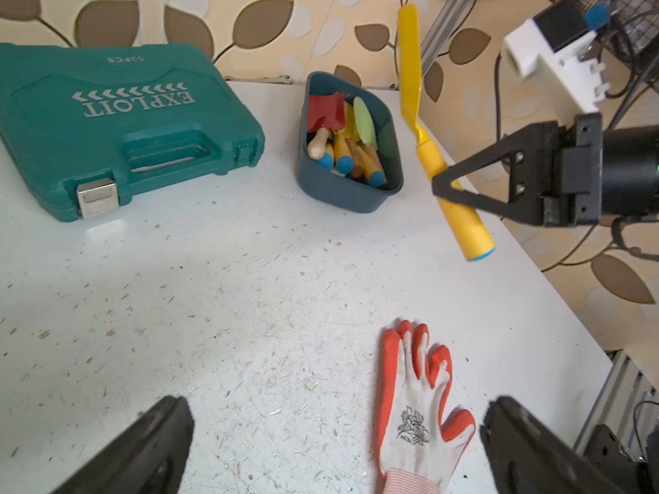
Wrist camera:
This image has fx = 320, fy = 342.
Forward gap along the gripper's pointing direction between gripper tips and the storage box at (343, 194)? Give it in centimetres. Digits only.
36.7
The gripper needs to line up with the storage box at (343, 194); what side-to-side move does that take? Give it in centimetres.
right by 0.7
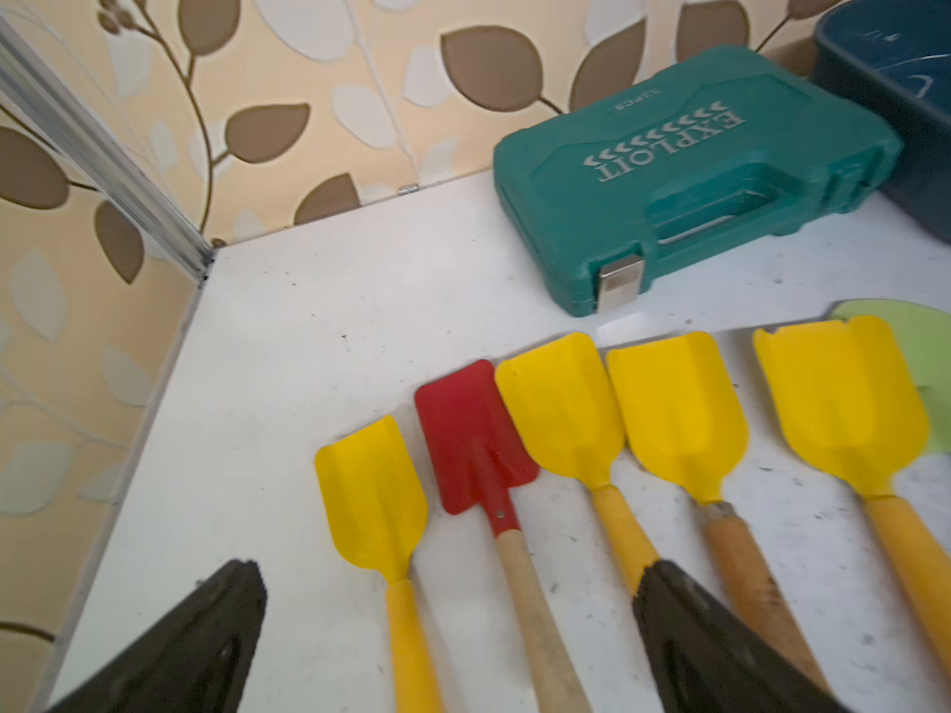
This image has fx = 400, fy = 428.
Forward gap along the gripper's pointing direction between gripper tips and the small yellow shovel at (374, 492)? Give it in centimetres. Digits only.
14.2
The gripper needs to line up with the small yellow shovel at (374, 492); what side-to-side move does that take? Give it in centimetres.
left by 5.2
